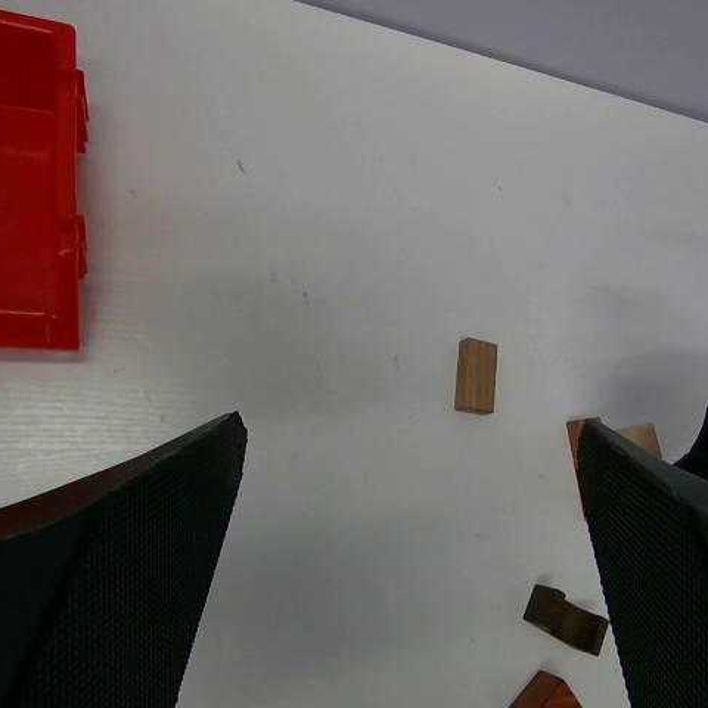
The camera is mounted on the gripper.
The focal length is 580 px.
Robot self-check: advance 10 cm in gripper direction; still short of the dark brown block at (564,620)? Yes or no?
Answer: no
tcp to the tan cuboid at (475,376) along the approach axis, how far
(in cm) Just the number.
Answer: 21.1
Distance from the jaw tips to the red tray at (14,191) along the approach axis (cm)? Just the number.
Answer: 23.0
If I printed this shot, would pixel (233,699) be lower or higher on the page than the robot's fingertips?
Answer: lower
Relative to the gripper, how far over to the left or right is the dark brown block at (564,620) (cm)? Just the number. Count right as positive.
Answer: 11.5
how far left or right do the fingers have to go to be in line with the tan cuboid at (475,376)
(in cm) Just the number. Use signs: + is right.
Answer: 4.1
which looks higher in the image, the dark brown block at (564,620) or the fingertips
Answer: the fingertips
